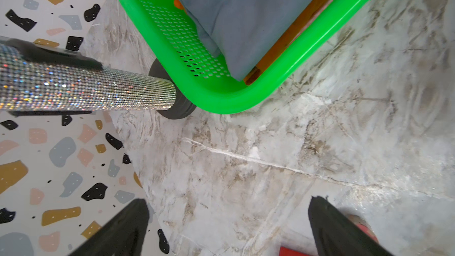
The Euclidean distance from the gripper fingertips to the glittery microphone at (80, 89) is 0.13 meters.
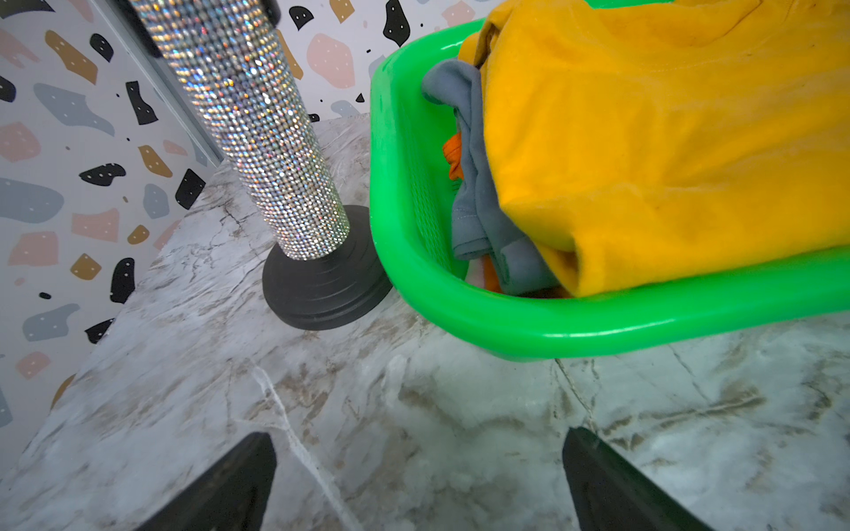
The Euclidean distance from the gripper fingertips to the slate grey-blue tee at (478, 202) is 0.12 meters.
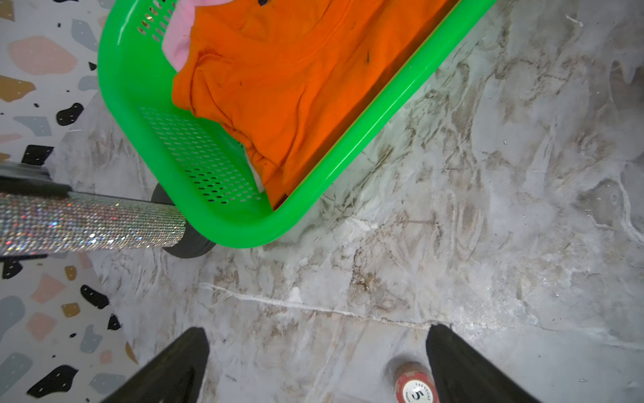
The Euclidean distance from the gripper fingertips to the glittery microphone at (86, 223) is 0.17 meters.
